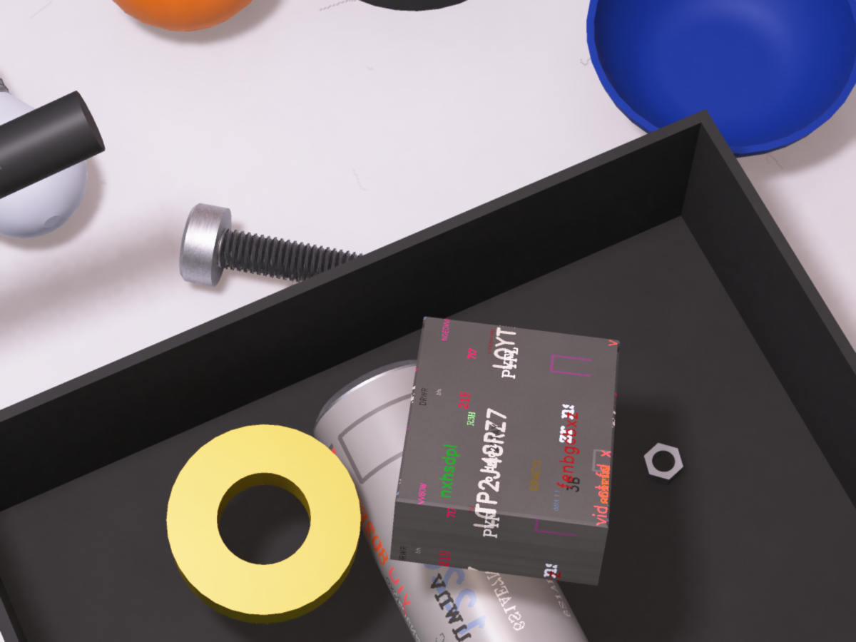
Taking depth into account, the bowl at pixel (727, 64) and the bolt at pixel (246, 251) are 21.0cm apart.
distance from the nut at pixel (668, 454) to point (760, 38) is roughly 18.7cm
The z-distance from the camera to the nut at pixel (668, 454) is 82.8cm.
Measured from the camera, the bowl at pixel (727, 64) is 90.2cm away.
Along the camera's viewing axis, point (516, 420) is 73.8cm out.
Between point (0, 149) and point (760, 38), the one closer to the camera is point (0, 149).
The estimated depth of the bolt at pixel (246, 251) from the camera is 84.8cm.
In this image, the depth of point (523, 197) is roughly 79.6cm.
